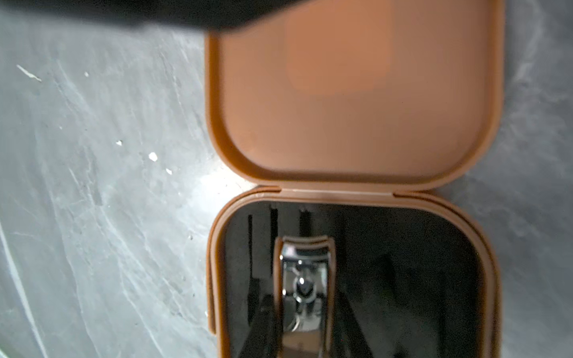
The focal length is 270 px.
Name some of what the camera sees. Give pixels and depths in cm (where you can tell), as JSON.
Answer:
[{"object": "black tray", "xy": [402, 275], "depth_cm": 10.1}, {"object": "clipper", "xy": [305, 275]}]

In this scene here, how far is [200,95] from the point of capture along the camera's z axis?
0.12 m

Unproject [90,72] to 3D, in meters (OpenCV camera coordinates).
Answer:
(-0.102, -0.052, 0.138)

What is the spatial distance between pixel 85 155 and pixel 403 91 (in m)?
0.16

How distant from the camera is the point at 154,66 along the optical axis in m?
0.13

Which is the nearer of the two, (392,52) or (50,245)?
(392,52)

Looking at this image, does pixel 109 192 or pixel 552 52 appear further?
pixel 109 192

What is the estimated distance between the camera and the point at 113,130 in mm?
141

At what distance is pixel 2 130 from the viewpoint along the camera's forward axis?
0.16m

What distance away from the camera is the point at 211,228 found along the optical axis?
5.02 inches

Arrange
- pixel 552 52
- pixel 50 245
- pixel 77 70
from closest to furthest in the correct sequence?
pixel 552 52 < pixel 77 70 < pixel 50 245

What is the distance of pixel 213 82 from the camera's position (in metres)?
0.11

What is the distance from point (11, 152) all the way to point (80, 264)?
7.5 centimetres

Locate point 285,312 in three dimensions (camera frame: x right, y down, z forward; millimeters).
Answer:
(0, 34, 77)

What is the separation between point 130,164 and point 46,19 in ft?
0.28

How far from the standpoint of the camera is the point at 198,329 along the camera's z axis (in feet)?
0.50

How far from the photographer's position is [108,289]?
164 millimetres

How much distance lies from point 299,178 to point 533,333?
108 millimetres
